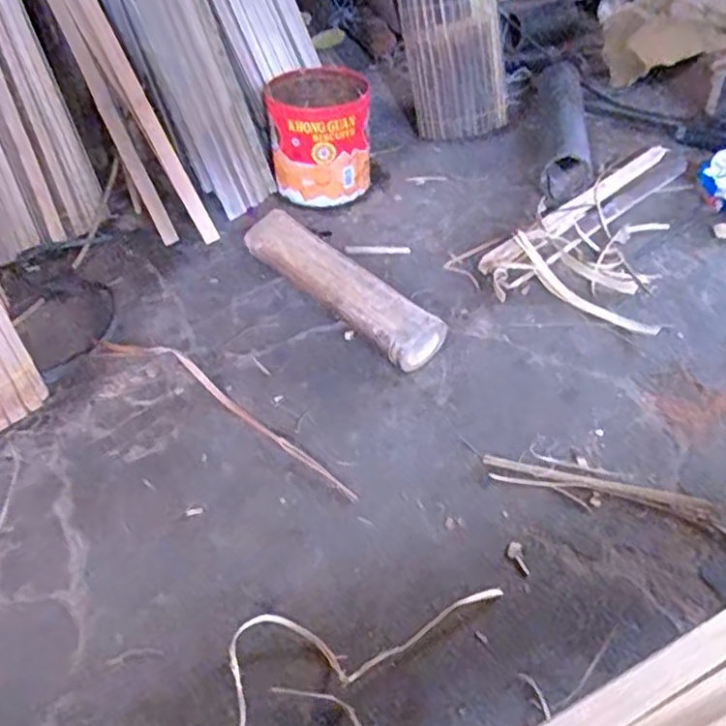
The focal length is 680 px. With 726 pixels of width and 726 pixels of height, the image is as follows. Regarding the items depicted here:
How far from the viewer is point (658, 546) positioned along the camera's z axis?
2.038 ft

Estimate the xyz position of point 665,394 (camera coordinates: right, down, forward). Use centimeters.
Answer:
(33.5, 3.5, 75.6)

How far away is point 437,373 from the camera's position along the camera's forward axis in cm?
78.0

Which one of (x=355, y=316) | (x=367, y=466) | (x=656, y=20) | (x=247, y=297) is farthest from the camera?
(x=656, y=20)

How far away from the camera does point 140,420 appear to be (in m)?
0.742

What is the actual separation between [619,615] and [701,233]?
60.3 centimetres

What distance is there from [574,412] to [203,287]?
19.57 inches

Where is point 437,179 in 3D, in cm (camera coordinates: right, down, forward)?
(11.7, -29.0, 107.9)

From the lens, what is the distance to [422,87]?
1.140 metres

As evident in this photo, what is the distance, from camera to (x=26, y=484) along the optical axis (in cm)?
68.8

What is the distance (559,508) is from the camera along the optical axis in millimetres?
654

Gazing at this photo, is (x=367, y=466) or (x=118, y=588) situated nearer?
(x=118, y=588)

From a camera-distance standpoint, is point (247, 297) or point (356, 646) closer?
point (356, 646)

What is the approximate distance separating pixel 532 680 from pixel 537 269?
52.1cm

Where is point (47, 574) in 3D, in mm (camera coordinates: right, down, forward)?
(-288, 193, 623)

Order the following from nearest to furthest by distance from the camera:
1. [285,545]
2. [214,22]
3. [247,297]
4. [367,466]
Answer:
[285,545] < [367,466] < [247,297] < [214,22]

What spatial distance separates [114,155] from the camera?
3.480 feet

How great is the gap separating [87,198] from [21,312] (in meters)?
0.254

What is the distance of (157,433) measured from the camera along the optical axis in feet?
2.405

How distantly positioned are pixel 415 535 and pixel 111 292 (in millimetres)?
545

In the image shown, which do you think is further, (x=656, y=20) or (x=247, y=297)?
(x=656, y=20)

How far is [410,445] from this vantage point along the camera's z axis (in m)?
0.725

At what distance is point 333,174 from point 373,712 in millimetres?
707
